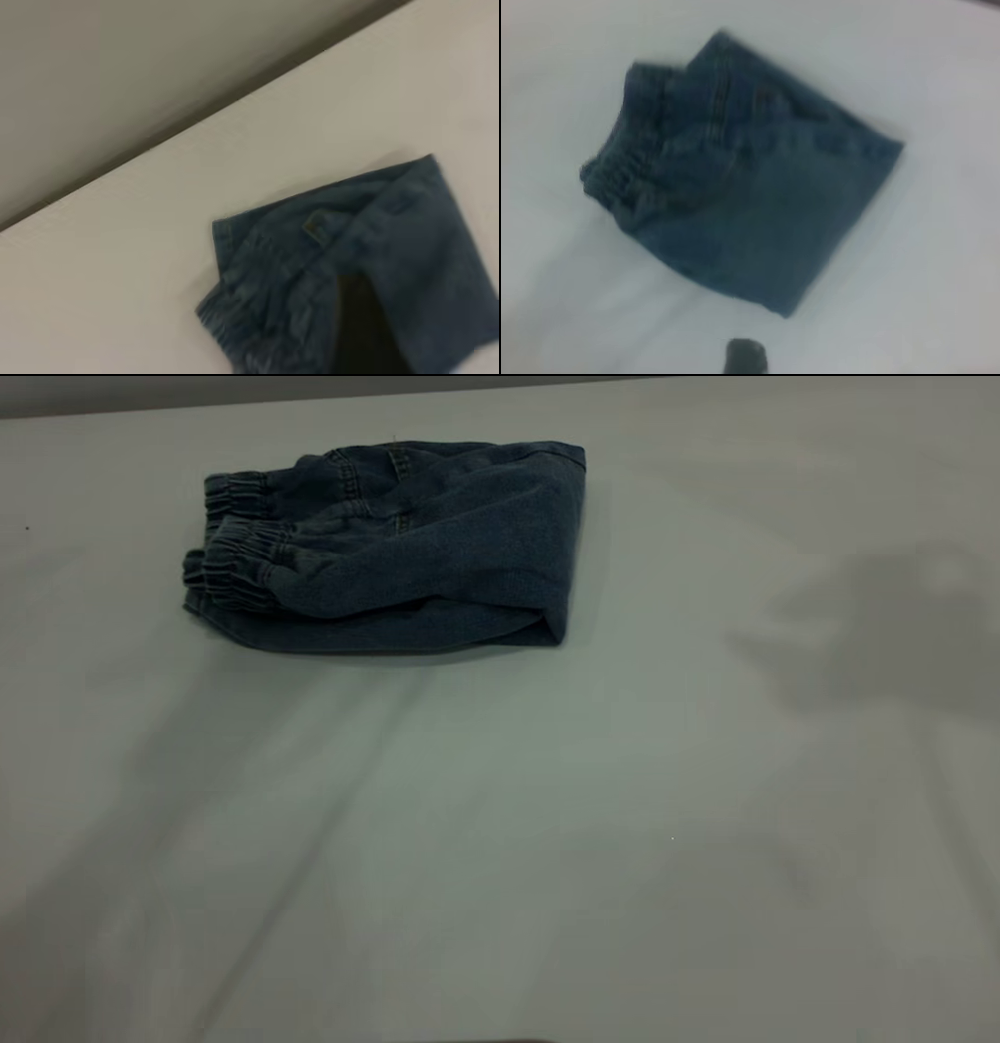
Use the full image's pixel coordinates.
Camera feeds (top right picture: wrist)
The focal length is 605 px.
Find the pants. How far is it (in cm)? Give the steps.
Pixel: (751, 207)
Endpoints: (669, 266), (789, 74)
Apparent size = sqrt((789 - 669)**2 + (266 - 74)**2) = 226 px
Real size ~ 21.2 cm
Distance = focal length * real size / apparent size = 605 * 21.2 / 226 = 56.8 cm
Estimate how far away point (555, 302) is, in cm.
61.0
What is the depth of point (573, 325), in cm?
59.7
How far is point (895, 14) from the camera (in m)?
0.565
